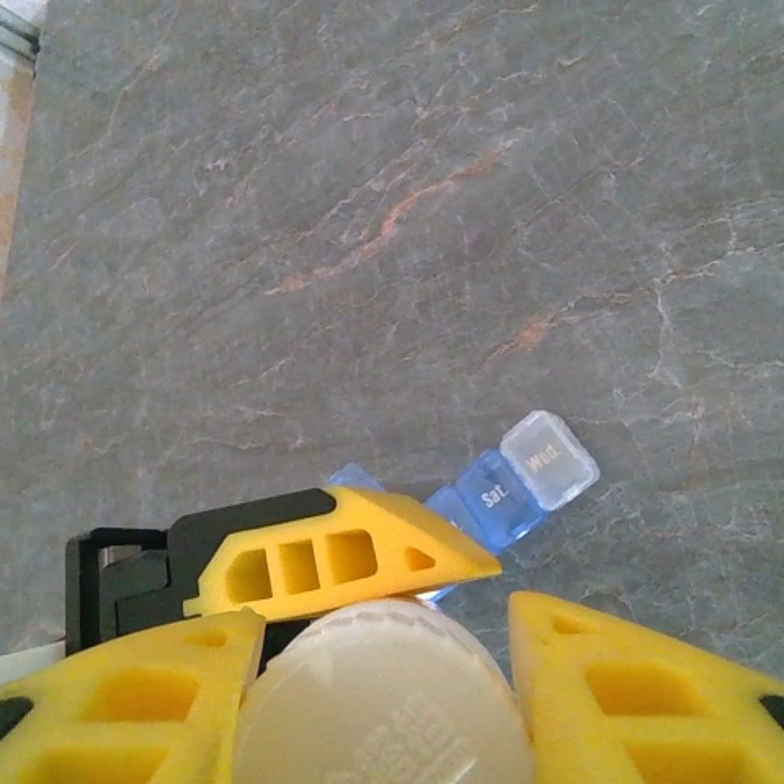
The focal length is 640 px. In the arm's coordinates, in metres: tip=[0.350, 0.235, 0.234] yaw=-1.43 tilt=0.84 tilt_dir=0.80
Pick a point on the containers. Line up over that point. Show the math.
Containers: at (518, 481)
Where the gripper would land: (393, 626)
Gap right in the image ~ -0.061 m, after correcting for the viewing angle (in raw pixels, the point is right of the landing spot)
Gap up in the image ~ 0.027 m
Image right, in the arm's axes = (cos(yaw), sin(yaw)) = (cos(-1.43), sin(-1.43)) = (0.140, -0.990)
Image up, in the arm's axes = (-sin(yaw), cos(yaw)) = (0.990, 0.140)
Move = gap right * image right + gap up * image up = -0.061 * (0.140, -0.990) + 0.027 * (0.990, 0.140) = (0.018, 0.064) m
Goal = tip + move = (0.350, 0.235) + (0.018, 0.064) = (0.368, 0.299) m
Distance to move = sqrt(0.018**2 + 0.064**2) = 0.066 m
Lined up before the move (within 0.02 m)? 0.066 >= 0.02, so no
